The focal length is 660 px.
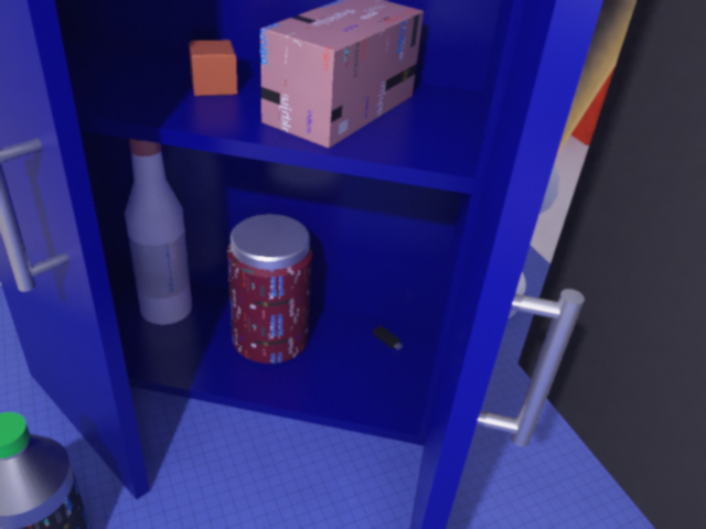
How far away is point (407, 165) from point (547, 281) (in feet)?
0.47

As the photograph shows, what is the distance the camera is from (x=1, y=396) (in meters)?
0.69

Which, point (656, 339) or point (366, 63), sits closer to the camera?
point (656, 339)

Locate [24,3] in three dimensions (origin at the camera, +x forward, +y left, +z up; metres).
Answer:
(0.337, 0.168, 0.134)

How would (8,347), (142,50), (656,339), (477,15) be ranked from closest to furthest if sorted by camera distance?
(656,339)
(477,15)
(142,50)
(8,347)

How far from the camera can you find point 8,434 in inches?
17.86

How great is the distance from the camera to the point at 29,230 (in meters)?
0.50

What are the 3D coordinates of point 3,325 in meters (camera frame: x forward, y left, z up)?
(0.772, 0.409, -0.072)

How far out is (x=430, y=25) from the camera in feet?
1.95

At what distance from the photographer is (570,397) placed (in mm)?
518

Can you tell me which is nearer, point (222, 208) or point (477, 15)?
point (477, 15)

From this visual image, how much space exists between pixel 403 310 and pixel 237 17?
37.9 cm

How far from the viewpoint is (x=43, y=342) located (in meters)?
0.61

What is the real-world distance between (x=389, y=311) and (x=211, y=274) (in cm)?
22.7

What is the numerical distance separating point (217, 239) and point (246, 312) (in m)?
0.13

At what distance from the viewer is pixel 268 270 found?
656mm

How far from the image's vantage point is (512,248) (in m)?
0.27
